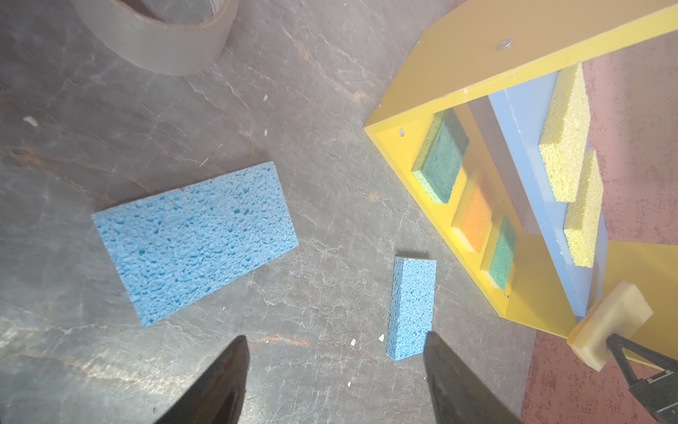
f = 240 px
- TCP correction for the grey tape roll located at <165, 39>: 4 in left; 4 in up
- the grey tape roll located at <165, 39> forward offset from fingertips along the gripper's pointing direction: 4 in
